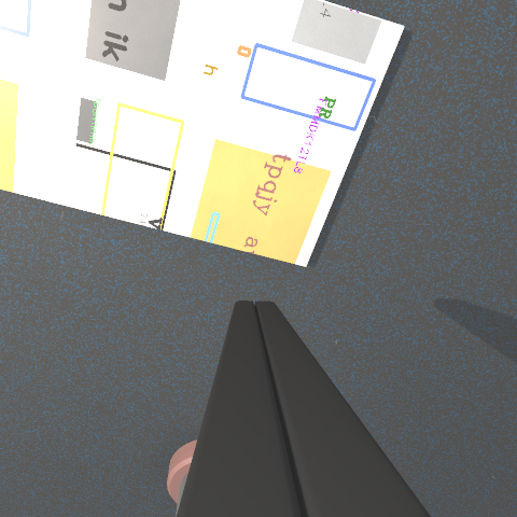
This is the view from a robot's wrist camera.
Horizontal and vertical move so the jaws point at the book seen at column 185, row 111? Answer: left 3.1 cm, then up 5.7 cm
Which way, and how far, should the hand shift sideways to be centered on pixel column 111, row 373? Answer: left 10.2 cm
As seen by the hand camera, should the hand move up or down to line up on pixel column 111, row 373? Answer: down
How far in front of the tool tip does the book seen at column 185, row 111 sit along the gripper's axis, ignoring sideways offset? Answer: approx. 13.1 cm
